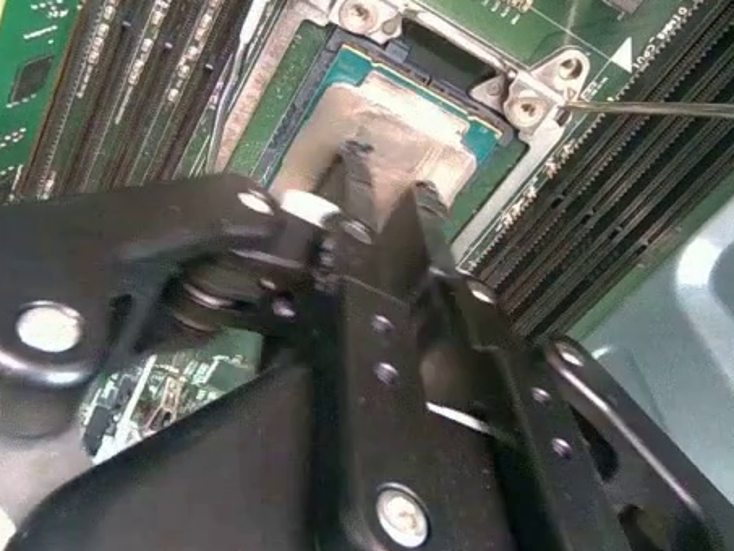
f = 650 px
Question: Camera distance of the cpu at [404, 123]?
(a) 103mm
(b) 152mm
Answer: b

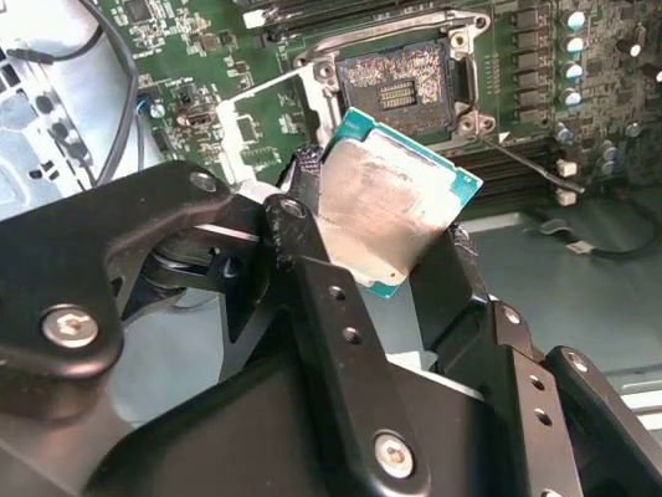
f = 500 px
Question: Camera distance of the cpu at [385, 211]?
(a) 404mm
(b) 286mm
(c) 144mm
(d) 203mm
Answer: c

